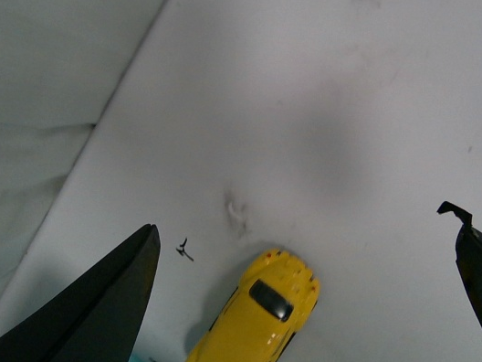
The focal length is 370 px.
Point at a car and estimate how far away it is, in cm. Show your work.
Position in the image: (274, 299)
Opposite edges: (227, 300), (289, 342)
Span in the image = sqrt((289 - 227)^2 + (342 - 300)^2) = 75 px
Real span ≈ 4.2 cm
Depth = focal length * real span / span in the image = 370 * 4.2 / 75 = 20.7 cm
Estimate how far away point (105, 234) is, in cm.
27.3
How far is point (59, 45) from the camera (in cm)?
19.1
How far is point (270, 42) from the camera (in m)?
0.252
